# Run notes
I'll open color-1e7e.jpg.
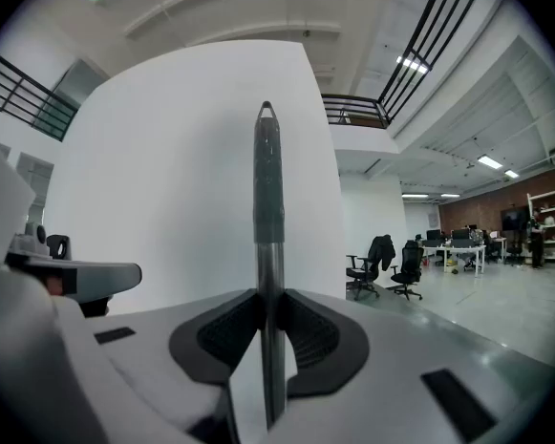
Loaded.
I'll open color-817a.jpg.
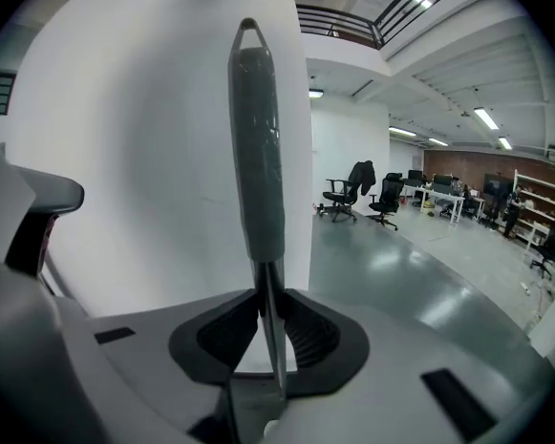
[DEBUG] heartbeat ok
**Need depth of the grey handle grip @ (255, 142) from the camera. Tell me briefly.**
Looks like 3.4 inches.

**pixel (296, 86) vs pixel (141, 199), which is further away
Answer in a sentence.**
The more distant is pixel (141, 199).

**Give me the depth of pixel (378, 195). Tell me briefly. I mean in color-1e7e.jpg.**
About 125.4 inches from the camera.

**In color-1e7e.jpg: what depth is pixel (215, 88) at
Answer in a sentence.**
I'd estimate 14.6 inches.

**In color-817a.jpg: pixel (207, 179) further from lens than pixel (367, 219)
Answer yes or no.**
No

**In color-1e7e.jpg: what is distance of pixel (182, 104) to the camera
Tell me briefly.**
Looks like 14.7 inches.

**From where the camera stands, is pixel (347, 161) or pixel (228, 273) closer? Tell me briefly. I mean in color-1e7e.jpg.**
Closer: pixel (228, 273)

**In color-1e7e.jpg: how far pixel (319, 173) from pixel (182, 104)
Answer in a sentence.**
That's roughly 22.0 inches.

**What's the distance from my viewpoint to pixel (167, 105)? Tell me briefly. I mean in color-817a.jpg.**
6.0 inches or so.

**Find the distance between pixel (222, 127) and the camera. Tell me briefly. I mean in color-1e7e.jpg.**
About 13.6 inches from the camera.

